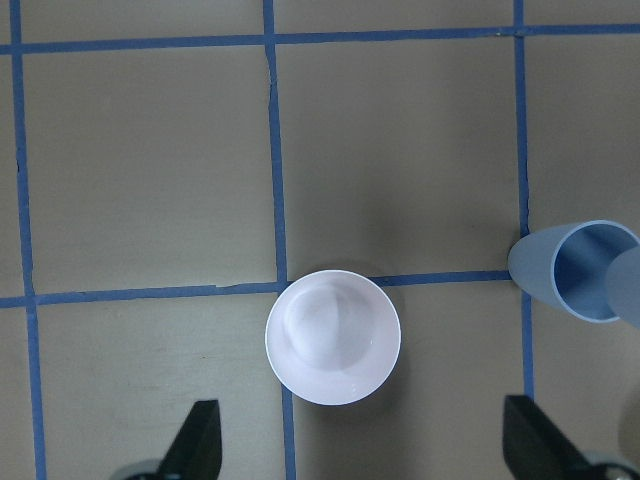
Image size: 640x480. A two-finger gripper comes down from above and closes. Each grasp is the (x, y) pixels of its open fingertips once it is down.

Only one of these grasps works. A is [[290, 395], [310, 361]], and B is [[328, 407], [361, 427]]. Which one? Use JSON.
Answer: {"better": "A", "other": "finger_hits_object"}

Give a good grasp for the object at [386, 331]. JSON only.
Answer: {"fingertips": [[314, 406], [333, 362]]}

